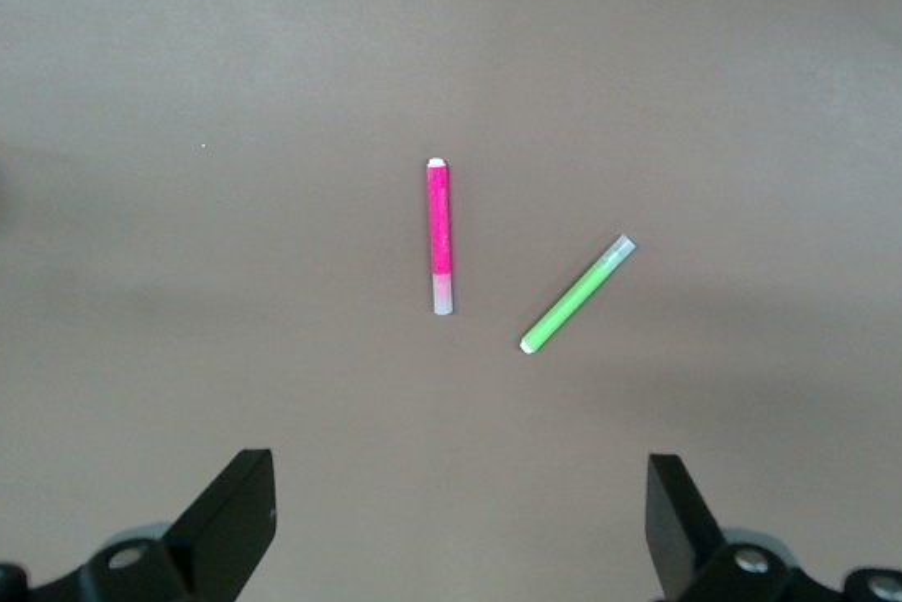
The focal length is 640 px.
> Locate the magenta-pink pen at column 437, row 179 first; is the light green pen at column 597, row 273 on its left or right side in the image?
right
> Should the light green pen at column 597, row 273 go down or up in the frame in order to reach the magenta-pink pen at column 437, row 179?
up
